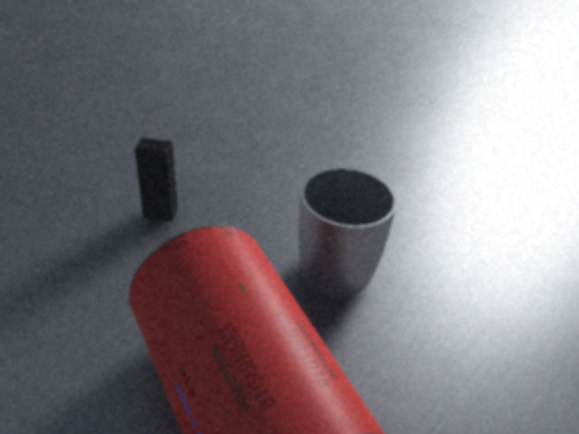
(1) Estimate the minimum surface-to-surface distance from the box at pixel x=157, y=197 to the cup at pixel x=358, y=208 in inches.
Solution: approx. 3.1 in
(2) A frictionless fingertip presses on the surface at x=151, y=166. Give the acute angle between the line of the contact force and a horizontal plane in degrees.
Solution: approx. 0°
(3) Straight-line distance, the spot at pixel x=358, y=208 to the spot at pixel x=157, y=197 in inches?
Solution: approx. 4.6 in
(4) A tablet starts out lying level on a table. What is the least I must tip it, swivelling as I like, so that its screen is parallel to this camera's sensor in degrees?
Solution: approx. 50°
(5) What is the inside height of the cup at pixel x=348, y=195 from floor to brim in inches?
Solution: approx. 2.0 in
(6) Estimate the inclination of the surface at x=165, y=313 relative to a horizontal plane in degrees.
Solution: approx. 49°
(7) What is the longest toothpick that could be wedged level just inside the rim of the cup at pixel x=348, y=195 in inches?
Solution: approx. 1.8 in
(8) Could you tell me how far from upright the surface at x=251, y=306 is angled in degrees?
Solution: approx. 83°
